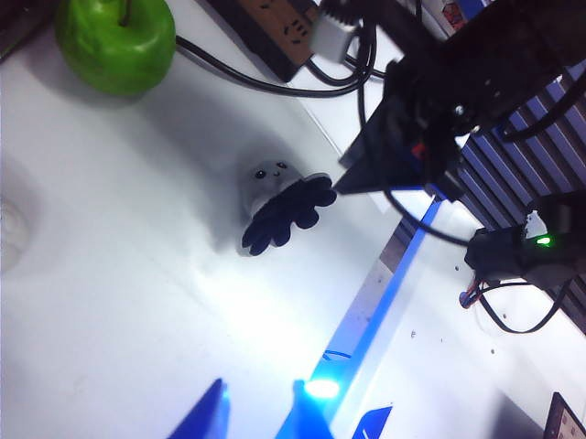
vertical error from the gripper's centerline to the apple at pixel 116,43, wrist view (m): 0.048 up
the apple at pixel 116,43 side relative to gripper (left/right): left
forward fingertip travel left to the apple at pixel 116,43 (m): 0.235
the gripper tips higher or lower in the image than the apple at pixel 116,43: lower
